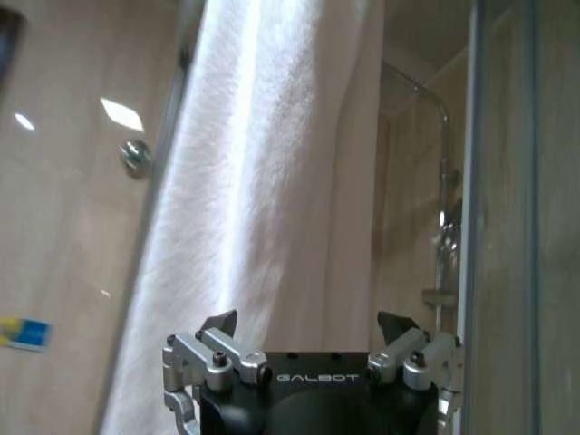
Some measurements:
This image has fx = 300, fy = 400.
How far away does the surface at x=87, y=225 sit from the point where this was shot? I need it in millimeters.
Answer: 930 mm
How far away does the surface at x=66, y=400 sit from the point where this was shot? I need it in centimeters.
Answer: 84.5 cm
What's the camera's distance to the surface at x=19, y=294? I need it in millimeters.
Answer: 851 mm
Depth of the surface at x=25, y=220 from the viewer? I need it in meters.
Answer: 0.884 m
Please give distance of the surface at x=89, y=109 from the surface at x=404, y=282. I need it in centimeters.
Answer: 115.7 cm
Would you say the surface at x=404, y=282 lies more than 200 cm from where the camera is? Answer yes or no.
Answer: No
